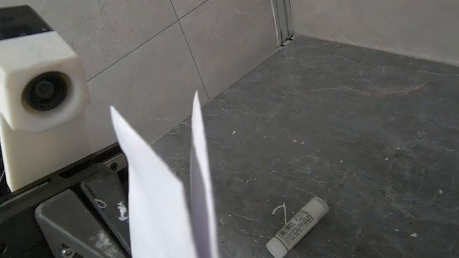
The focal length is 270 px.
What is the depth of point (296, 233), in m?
0.348
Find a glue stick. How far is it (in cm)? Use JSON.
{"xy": [314, 211], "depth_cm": 35.6}
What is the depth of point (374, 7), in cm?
53.5
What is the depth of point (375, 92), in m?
0.477
